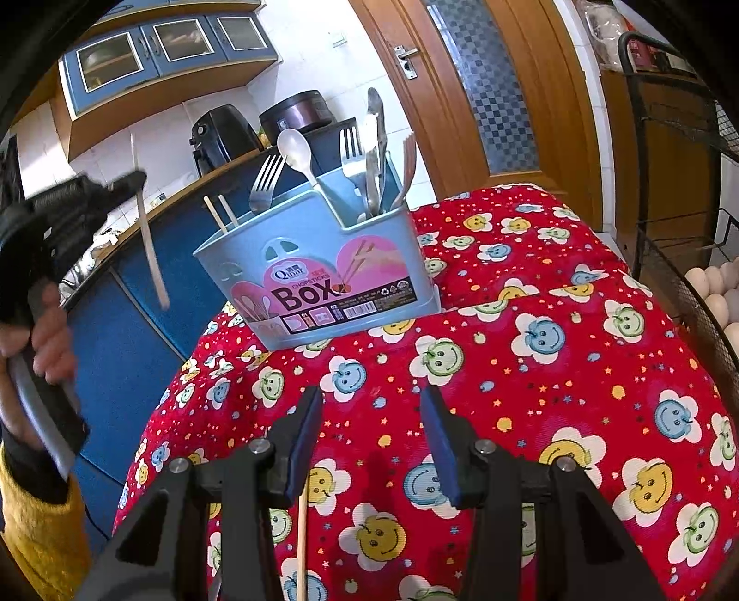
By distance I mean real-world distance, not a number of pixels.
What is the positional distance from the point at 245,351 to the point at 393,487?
264mm

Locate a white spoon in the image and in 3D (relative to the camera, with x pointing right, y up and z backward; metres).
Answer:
[296, 153], at (-0.069, 0.156, -0.223)

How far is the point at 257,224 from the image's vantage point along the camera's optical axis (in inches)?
7.47

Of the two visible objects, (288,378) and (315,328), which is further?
(315,328)

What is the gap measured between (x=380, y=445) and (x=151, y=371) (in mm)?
631

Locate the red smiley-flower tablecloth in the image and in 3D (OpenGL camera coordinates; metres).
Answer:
[578,370], at (0.128, -0.030, -0.139)

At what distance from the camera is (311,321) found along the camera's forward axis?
250 mm

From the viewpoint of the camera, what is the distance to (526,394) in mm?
148

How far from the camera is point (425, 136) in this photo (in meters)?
1.095

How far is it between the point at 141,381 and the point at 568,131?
1719mm

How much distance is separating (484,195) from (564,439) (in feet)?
1.169

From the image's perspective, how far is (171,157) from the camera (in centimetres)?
87.1

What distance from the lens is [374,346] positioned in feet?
0.732

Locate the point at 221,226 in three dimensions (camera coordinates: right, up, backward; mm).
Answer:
(-156, 99, -256)

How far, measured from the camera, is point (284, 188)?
2.852ft

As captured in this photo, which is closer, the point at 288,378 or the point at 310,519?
the point at 310,519

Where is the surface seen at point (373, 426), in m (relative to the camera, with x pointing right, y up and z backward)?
(0.002, -0.070, -0.181)

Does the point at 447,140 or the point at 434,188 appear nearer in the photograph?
the point at 447,140

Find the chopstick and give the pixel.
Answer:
(148,241)

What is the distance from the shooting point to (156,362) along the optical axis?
531 mm
